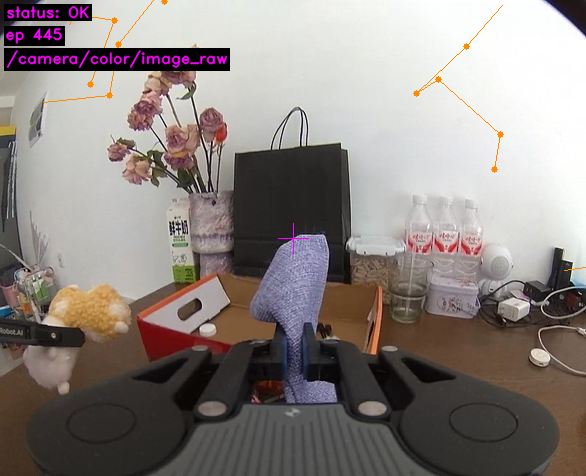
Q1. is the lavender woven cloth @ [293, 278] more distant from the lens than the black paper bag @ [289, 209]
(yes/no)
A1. no

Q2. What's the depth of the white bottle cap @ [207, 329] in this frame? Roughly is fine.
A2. 44 cm

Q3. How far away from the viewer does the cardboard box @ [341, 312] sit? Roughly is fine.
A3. 48 cm

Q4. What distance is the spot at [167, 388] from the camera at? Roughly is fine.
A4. 6 cm

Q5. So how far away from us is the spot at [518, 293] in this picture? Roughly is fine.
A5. 50 cm

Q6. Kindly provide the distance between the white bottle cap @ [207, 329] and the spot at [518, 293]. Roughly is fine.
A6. 70 cm

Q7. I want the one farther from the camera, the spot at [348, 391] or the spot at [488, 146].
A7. the spot at [488, 146]

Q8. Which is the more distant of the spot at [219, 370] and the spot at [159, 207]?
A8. the spot at [159, 207]

